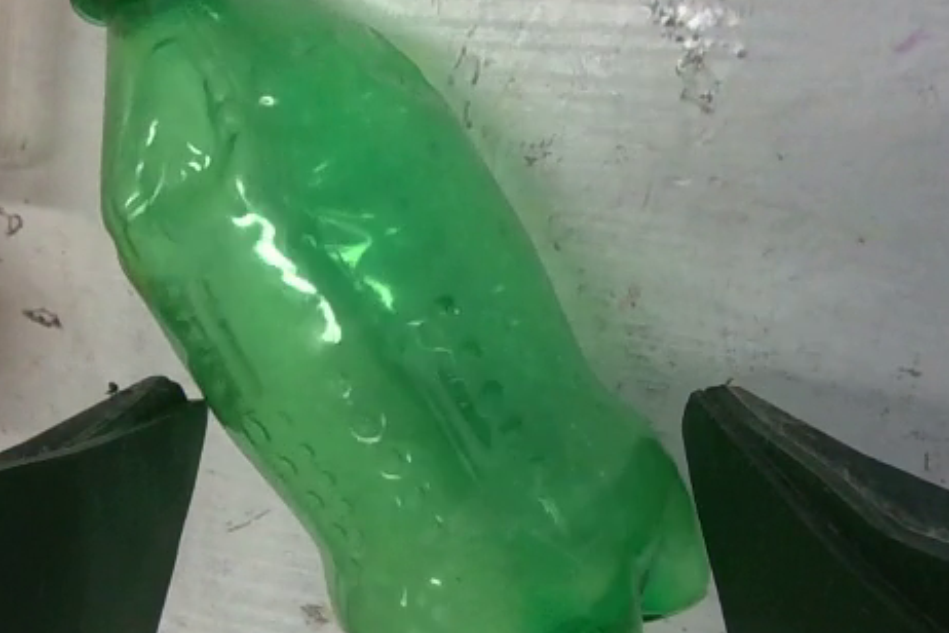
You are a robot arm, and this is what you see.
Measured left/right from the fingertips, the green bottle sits 15mm left.
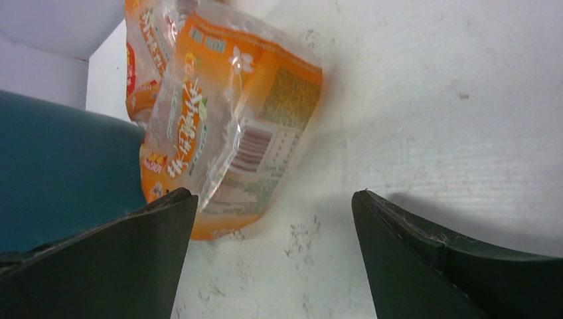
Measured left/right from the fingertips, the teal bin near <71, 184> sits 158mm left.
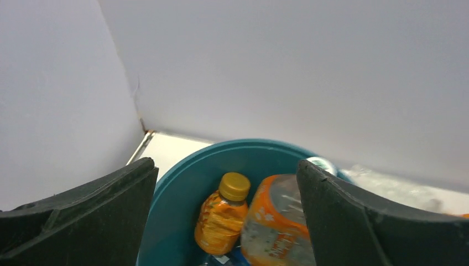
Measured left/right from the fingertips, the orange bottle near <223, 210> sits 8mm left.
